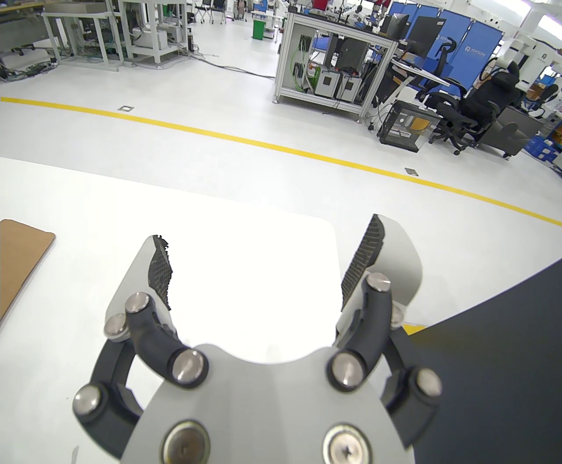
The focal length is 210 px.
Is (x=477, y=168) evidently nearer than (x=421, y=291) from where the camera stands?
No

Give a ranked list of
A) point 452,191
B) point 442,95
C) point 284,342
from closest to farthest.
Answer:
1. point 284,342
2. point 452,191
3. point 442,95

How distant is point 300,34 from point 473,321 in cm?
287.2

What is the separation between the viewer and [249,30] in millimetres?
6000

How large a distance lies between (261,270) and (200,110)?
2.39m

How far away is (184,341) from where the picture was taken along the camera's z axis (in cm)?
26.6

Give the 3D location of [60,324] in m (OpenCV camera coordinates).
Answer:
(-0.272, 0.125, 0.253)

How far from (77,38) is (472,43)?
8.10 m

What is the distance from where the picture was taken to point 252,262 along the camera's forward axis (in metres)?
0.36

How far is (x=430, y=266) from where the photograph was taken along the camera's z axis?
1.32m

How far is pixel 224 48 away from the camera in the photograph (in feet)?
14.06

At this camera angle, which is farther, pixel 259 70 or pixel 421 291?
pixel 259 70

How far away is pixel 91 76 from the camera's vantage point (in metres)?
2.48

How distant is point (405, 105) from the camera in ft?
7.11

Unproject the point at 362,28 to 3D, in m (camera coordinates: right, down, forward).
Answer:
(0.970, -2.188, 2.173)

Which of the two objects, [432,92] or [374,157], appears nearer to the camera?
[374,157]

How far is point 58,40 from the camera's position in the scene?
2825 mm

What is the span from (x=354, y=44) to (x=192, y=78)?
2204 millimetres

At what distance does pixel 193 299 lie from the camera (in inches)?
11.90

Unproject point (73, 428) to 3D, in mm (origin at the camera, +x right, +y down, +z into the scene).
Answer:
(-206, 208, 191)

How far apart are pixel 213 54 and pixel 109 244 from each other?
4844 millimetres

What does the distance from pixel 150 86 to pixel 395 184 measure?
116.79 inches

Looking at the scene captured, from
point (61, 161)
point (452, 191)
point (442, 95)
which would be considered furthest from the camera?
point (442, 95)
